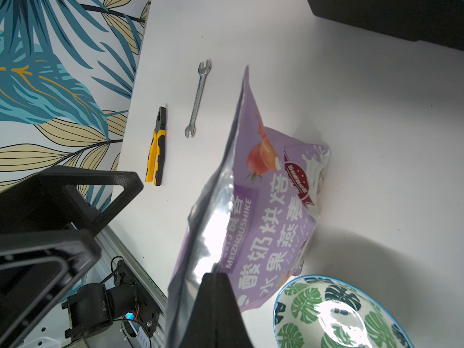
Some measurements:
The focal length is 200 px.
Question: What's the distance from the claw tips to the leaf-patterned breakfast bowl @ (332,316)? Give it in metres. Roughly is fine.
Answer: approx. 0.24m

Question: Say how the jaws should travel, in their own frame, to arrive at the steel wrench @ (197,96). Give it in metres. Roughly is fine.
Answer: 0.04m to the left, then 0.04m up, then 0.37m forward

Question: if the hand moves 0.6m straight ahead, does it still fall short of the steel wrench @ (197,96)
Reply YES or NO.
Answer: NO

